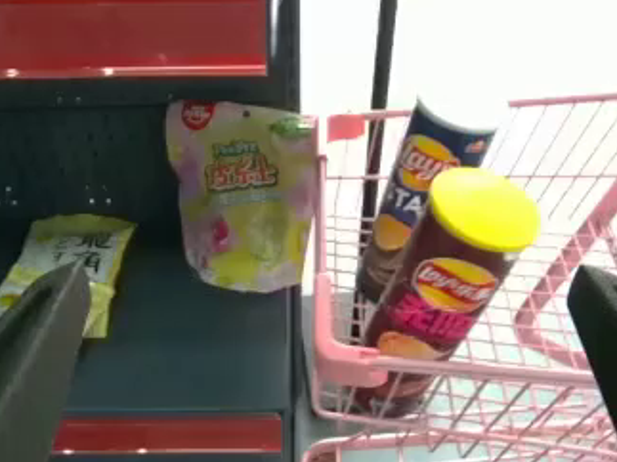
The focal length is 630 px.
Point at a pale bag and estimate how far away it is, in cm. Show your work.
Position in the image: (237, 191)
Endpoints: (240, 104), (240, 291)
Span in pixels = 291 - 104 = 187 px
Real span ~ 20.3 cm
Distance from the camera = focal length * real span / span in pixels = 630 * 20.3 / 187 = 68.4 cm
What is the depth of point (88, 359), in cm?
66.9
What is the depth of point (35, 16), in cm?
31.6
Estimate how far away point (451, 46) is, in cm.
225.8
